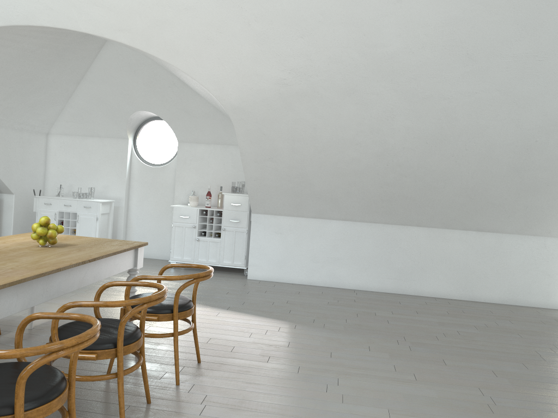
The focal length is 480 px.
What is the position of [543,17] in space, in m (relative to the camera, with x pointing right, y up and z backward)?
(2.05, 1.37, -3.73)

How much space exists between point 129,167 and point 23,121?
1.64 metres

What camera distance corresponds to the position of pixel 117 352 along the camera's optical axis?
2.47 metres

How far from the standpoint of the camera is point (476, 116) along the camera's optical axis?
4652 mm

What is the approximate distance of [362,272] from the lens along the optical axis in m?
6.45

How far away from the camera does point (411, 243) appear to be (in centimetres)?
636

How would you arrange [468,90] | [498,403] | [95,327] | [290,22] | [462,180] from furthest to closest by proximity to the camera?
[462,180] > [468,90] > [290,22] > [498,403] > [95,327]

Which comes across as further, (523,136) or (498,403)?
(523,136)

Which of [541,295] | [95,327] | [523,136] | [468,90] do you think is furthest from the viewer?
[541,295]

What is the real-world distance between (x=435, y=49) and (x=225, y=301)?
3342 mm

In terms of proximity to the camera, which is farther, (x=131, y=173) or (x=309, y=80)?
(x=131, y=173)

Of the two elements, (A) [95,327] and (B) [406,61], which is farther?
(B) [406,61]

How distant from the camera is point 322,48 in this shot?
4247 millimetres

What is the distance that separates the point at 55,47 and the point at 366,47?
3.77m

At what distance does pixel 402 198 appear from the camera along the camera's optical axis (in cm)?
588

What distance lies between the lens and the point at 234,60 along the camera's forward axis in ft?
14.7

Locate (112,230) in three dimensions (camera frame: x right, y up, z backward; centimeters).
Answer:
(-264, -57, -766)

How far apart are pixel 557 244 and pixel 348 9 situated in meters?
4.28

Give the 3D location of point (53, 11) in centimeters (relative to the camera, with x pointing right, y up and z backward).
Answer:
(-202, 164, -431)

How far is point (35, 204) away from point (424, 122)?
18.6 feet

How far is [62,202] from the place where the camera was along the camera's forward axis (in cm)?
706

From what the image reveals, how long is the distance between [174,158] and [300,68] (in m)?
3.78

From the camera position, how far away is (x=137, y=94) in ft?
22.6
